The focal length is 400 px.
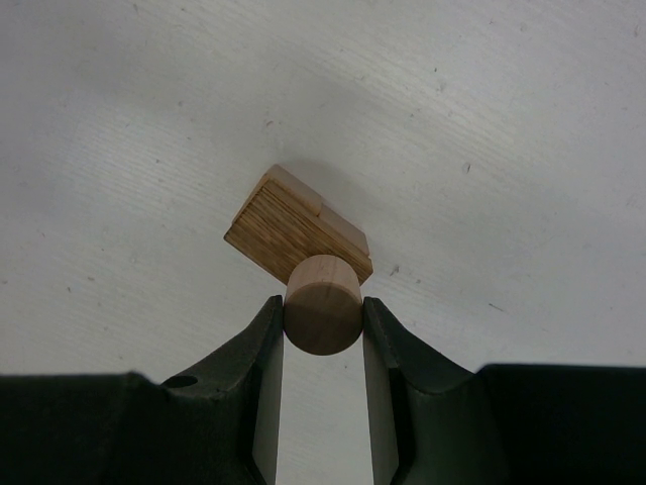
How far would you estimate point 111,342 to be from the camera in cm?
23.3

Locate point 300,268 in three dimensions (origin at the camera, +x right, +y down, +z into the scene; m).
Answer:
(-0.012, 0.008, 0.155)

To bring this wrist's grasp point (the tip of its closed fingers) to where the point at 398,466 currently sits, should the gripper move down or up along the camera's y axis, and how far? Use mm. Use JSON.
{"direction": "down", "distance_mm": 20}

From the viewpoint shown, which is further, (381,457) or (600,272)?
(600,272)

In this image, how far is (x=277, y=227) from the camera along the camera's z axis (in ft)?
0.538

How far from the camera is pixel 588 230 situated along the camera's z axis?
0.677ft

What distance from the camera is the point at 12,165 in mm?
198

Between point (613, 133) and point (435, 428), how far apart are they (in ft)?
0.659

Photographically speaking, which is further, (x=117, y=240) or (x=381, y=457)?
(x=117, y=240)

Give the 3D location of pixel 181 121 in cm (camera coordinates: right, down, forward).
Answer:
(-7.2, -6.1, 19.1)

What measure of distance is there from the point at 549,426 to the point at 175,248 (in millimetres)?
208

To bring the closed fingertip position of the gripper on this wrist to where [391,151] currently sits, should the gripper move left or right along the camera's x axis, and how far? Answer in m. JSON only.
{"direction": "right", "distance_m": 0.031}

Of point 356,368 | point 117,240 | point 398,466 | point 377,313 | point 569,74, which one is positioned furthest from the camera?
point 356,368

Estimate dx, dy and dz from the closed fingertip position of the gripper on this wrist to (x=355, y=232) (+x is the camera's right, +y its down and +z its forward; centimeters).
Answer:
(1.3, -2.6, 4.6)

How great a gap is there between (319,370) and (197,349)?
7.3 centimetres

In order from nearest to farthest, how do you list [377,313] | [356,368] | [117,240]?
[377,313]
[117,240]
[356,368]

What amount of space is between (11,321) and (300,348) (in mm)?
198

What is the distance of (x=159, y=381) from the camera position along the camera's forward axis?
241 millimetres

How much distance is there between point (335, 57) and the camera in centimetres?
18.0

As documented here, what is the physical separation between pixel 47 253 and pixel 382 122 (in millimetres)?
191

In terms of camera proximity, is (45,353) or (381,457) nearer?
(381,457)

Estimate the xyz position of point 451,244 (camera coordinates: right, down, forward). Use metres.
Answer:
(0.064, -0.003, 0.210)

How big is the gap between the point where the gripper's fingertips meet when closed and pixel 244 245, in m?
0.043

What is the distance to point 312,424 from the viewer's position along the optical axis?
0.250 m

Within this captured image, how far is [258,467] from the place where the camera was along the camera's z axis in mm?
73

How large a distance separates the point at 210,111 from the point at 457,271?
15.0 cm

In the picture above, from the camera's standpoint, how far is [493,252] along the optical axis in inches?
8.31
